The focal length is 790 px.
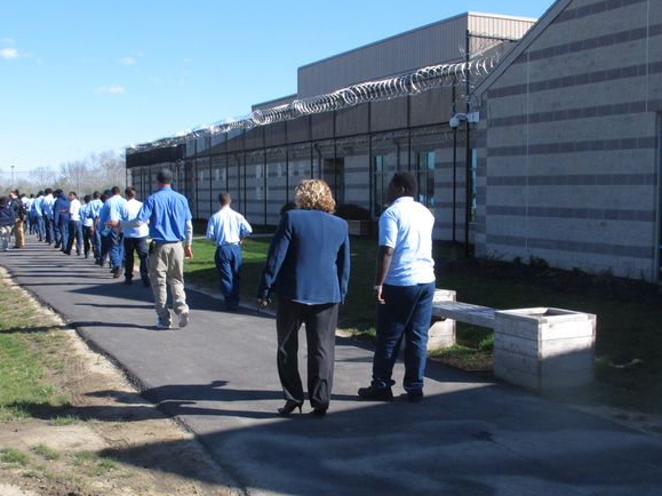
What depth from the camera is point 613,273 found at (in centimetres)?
1291

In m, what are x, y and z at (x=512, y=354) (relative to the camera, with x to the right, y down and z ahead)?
(1.58, 0.93, 7.00)

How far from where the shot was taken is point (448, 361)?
793cm

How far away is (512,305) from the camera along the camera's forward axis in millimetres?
10723

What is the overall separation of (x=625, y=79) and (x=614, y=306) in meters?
4.10

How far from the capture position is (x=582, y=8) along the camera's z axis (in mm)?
13465

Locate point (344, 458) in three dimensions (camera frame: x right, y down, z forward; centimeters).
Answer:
(9, 133, 502)

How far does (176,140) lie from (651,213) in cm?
3189

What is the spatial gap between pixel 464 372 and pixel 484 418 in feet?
5.10

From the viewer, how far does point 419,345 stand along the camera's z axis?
636 cm

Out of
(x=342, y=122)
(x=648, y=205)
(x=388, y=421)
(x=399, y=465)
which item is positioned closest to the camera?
(x=399, y=465)

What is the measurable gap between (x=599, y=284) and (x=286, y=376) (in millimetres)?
7854

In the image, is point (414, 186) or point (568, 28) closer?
point (414, 186)

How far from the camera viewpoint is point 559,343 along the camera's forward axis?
680 centimetres

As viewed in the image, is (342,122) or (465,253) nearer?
(465,253)

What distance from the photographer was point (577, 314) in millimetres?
6962

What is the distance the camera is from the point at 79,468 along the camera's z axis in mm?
4877

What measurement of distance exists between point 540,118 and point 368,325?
6429mm

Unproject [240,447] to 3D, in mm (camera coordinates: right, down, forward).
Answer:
(-597, 1317, 5243)

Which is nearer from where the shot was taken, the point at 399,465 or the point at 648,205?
the point at 399,465

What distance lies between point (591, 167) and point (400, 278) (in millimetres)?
8144

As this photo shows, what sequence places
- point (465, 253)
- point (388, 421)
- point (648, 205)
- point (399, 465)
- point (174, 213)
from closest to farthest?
1. point (399, 465)
2. point (388, 421)
3. point (174, 213)
4. point (648, 205)
5. point (465, 253)

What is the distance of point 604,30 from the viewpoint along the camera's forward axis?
42.9ft
